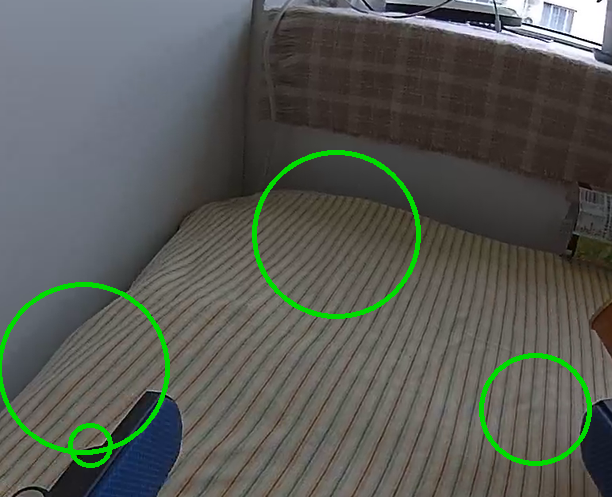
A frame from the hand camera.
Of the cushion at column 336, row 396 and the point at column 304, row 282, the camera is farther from the point at column 304, row 282.
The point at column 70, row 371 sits twenty-seven centimetres from the camera.
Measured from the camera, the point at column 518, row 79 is forty-four centimetres away.
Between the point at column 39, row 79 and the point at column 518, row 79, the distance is forty-two centimetres.
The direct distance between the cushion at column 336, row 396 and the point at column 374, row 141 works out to thirty-three centimetres.
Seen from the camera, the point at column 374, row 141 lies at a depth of fifty-three centimetres.
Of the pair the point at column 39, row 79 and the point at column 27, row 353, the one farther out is the point at column 27, row 353.
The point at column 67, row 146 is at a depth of thirty-two centimetres.
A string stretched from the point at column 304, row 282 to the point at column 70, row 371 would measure nineteen centimetres.
